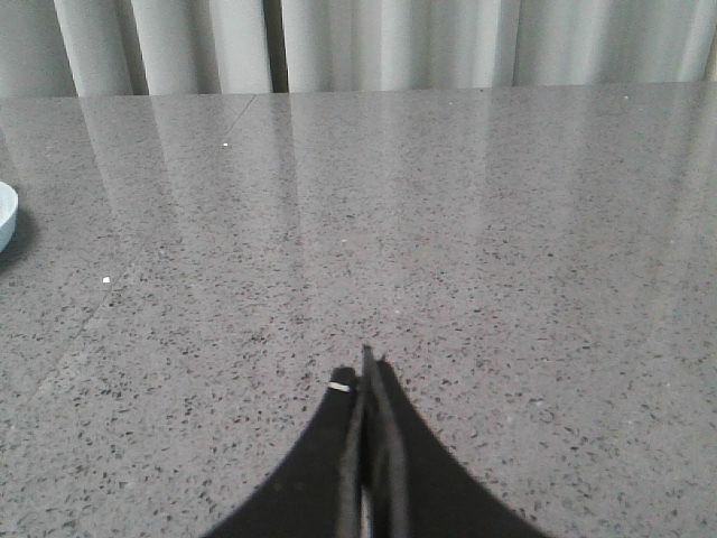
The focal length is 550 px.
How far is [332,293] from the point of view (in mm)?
281

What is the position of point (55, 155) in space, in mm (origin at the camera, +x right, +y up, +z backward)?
(-263, 89, -489)

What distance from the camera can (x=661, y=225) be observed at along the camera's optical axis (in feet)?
1.099

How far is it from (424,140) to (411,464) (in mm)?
445

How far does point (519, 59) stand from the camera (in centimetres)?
68.2

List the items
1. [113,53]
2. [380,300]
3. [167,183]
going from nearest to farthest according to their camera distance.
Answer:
1. [380,300]
2. [167,183]
3. [113,53]

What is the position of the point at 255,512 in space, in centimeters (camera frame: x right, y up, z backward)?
(-1.2, -3.1, -6.6)

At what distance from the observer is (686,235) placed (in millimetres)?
323

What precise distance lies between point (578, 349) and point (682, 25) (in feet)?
1.925

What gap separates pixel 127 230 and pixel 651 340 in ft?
0.977

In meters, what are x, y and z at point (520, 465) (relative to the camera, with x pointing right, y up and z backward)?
(0.055, -0.070, -0.185)

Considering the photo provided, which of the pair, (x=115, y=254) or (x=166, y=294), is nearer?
(x=166, y=294)

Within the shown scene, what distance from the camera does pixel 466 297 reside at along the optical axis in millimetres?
273

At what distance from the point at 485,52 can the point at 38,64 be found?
54.2 centimetres

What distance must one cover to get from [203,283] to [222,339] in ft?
0.171

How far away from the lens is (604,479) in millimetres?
180

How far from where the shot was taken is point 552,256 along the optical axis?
30.6 centimetres

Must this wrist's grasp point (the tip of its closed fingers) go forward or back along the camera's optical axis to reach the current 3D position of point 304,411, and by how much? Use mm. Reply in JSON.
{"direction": "forward", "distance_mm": 93}

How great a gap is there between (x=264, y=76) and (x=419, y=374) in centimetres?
53.9

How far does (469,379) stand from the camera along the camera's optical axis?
22.2cm

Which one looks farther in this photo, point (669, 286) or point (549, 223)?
point (549, 223)

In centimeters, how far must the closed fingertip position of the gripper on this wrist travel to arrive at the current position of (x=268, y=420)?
10.0

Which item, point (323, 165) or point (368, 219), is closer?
point (368, 219)

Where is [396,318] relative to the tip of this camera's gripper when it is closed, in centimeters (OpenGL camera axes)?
(1.6, 0.2, -14.3)

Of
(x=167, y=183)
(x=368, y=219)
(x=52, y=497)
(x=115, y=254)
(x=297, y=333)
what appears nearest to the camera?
(x=52, y=497)

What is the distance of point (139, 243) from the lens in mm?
334

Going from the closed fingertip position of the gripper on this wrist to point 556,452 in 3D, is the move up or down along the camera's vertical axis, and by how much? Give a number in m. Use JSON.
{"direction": "down", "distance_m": 0.035}
